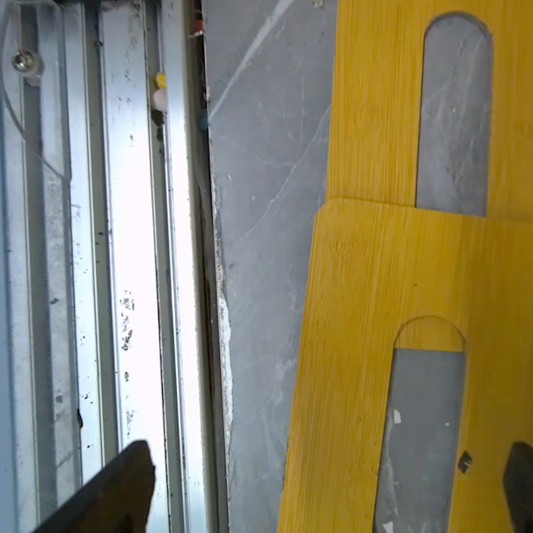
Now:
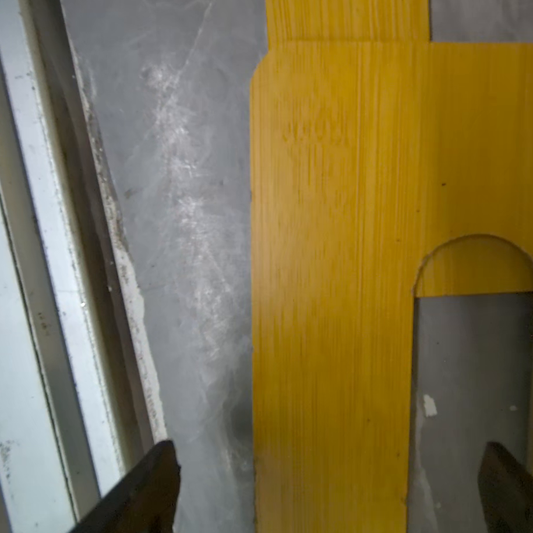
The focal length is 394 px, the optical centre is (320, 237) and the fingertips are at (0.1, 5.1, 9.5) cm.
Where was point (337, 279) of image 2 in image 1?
[350, 331]
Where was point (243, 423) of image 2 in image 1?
[283, 414]
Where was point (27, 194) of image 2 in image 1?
[172, 258]
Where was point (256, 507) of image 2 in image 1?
[285, 469]
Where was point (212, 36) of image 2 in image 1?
[293, 183]
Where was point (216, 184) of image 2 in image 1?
[285, 266]
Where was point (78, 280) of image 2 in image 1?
[196, 314]
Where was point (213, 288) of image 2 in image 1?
[274, 328]
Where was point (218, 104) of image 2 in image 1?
[292, 221]
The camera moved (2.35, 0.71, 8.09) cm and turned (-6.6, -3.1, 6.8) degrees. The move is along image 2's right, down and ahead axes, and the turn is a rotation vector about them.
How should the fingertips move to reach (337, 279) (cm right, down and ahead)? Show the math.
Match in image 1: (350, 331)
Lens distortion: small
With the camera's turn undone = (350, 331) rotated by (6.6, 3.1, -6.8) degrees = (379, 279)
Disparity in x = 379 - 337 = 42 px
Pixels from centre = 379 - 320 = 59 px
Depth = (focal length * move right - pixels from centre * move ahead) / disparity = (394 * 2.35 - 59 * 8.09) / 42 = (925.9 - 477.31) / 42 = 448.59 / 42 = 10.7 cm
Right of the camera = (x - centre x) * depth / focal length = (337 - 320) * 10.7 / 394 = 0.5 cm
Down from the camera = (y - centre y) * depth / focal length = (279 - 237) * 10.7 / 394 = 1.1 cm
From the fingertips = (right, down, depth) - fingertips = (0.5, 1.1, 10.7) - (0.1, 5.1, 9.5) = (0.4, -4.0, 1.2) cm
Between the fingers? no
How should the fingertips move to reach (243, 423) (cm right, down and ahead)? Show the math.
Match in image 1: (283, 414)
Lens distortion: small
With the camera's turn undone = (283, 414) rotated by (6.6, 3.1, -6.8) degrees = (323, 363)
Disparity in x = 323 - 243 = 80 px
Pixels from centre = 323 - 320 = 3 px
Depth = (focal length * move right - pixels from centre * move ahead) / disparity = (394 * 2.35 - 3 * 8.09) / 80 = (925.9 - 24.27) / 80 = 901.63 / 80 = 11.3 cm
Right of the camera: about -2.2 cm
Down from the camera: about 5.0 cm
From the fingertips = (right, down, depth) - fingertips = (-2.2, 5.0, 11.3) - (0.1, 5.1, 9.5) = (-2.3, -0.1, 1.8) cm
Between the fingers? no
